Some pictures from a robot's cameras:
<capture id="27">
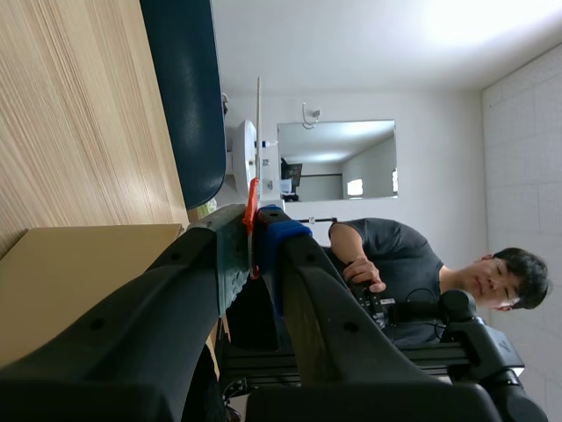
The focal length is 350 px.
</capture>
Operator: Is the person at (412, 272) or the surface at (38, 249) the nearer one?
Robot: the surface at (38, 249)
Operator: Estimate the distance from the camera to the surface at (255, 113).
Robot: ~274cm
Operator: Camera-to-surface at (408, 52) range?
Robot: ~207cm
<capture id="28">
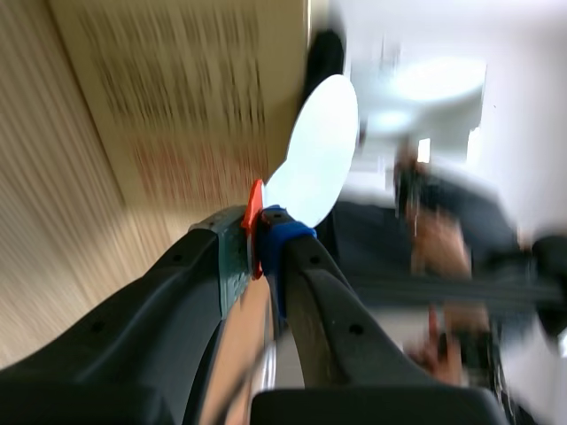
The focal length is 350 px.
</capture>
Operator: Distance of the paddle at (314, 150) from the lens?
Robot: ~16cm
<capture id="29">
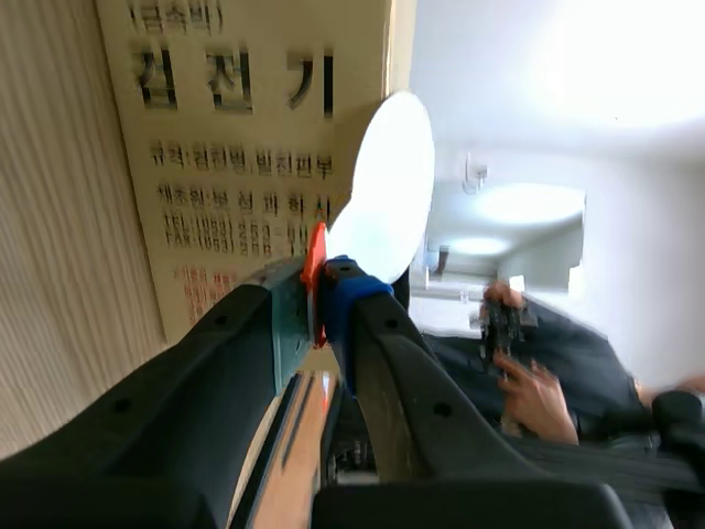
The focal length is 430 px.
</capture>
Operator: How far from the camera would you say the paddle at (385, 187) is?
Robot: ~16cm
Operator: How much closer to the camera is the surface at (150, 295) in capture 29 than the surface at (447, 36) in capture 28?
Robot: 222cm
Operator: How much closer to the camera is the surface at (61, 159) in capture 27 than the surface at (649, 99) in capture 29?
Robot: 169cm
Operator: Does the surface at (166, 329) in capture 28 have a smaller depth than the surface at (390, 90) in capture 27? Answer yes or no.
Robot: yes
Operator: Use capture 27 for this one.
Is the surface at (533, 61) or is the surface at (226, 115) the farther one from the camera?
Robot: the surface at (226, 115)
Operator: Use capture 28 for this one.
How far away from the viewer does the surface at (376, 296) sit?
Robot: ~79cm
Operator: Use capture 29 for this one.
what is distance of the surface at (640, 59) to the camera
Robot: ~170cm
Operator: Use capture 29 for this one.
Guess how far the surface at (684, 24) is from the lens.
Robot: ~149cm
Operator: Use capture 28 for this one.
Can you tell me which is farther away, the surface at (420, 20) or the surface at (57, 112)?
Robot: the surface at (420, 20)
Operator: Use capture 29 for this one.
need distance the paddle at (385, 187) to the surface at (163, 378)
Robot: ~11cm
